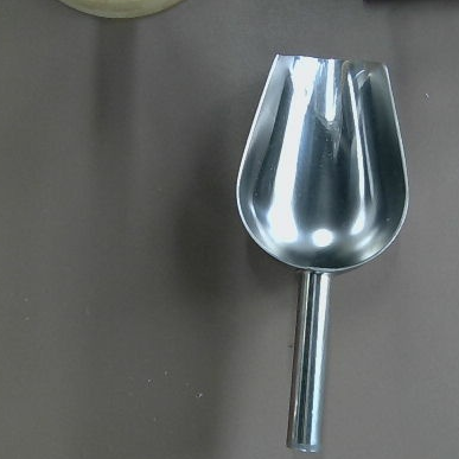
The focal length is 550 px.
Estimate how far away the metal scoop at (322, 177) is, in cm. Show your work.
Real span ~ 20.4 cm
Opposite edges: (322, 59), (322, 395)
Span in the image = 395 - 59 = 336 px
Distance = focal length * real span / span in the image = 550 * 20.4 / 336 = 33.4 cm
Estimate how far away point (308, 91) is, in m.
0.338
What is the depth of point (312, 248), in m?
0.310
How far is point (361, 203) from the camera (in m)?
0.318
